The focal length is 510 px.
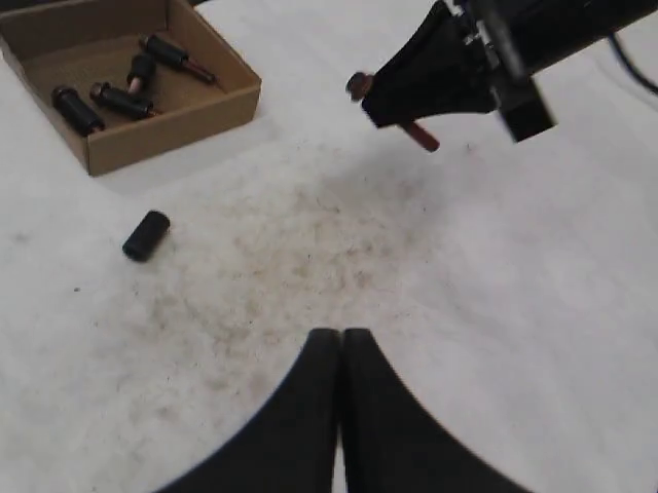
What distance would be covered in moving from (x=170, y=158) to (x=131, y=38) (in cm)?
14.4

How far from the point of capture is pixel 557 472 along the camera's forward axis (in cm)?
34.0

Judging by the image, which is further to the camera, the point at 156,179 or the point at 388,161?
the point at 388,161

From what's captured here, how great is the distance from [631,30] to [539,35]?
720 millimetres

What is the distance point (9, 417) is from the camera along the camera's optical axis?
0.27 metres

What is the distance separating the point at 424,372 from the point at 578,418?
0.12 m

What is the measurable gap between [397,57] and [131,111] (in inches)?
8.73

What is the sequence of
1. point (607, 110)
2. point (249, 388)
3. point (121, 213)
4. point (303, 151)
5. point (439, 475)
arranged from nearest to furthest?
point (439, 475)
point (249, 388)
point (121, 213)
point (303, 151)
point (607, 110)

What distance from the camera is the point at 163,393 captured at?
0.30 meters

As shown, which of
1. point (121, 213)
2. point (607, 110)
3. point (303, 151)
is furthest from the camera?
point (607, 110)

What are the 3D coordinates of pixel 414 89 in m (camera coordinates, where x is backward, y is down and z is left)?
(-0.290, -0.077, -0.048)

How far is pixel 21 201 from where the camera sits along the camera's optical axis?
13.52 inches

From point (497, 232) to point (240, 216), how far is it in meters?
0.23

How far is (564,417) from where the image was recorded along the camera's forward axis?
1.201 feet

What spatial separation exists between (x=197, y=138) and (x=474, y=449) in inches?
12.24

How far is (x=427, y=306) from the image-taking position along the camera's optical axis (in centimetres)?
38.9

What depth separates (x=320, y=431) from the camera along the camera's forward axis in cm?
7.5

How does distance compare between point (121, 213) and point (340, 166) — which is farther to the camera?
point (340, 166)

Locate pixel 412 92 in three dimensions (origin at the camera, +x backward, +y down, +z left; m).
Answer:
(-0.291, -0.075, -0.048)

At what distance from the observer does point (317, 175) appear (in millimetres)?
436

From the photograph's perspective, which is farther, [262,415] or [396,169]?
[396,169]

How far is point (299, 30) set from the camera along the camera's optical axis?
1.810 ft

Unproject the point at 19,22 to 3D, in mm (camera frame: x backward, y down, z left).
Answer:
(-408, -162, 248)
